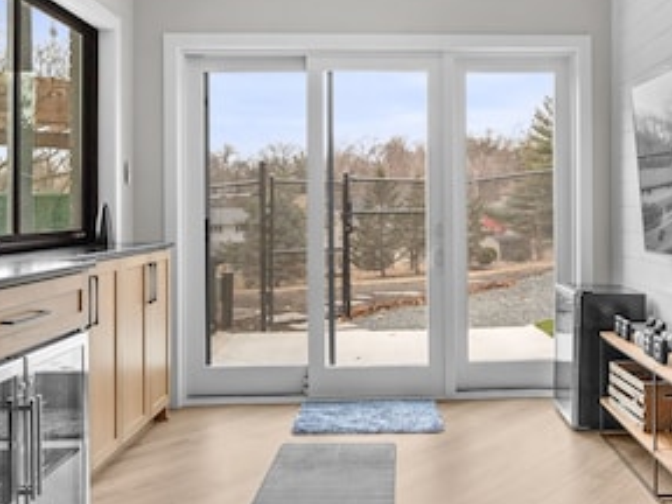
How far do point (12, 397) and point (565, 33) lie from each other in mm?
3437

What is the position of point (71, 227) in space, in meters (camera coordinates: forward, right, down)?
(3.95, -1.38, -0.14)

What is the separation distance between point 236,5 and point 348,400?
2419 mm

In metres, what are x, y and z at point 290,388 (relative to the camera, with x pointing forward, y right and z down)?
(4.45, -0.26, 0.82)

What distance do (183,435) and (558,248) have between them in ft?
7.81

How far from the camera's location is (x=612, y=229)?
4.13 metres

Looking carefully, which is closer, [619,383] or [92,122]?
[619,383]

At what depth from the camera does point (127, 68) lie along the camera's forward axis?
164 inches

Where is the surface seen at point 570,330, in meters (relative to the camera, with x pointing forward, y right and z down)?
(3.72, 1.26, 0.41)

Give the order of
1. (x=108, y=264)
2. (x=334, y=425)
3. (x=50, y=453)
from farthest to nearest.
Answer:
1. (x=334, y=425)
2. (x=108, y=264)
3. (x=50, y=453)

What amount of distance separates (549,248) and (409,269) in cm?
87

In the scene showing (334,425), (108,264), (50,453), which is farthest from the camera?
(334,425)

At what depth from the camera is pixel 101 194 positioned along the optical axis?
160 inches

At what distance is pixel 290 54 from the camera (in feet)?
13.9

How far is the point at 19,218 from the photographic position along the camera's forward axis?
3.40 m

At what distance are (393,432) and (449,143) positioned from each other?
1.69m

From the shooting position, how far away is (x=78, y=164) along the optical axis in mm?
3996

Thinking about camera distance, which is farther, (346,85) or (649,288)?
(346,85)

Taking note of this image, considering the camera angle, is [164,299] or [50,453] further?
[164,299]

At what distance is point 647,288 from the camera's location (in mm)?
3622

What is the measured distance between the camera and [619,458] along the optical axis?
3.27 m

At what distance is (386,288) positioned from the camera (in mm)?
4303

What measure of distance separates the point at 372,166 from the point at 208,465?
1.87 m
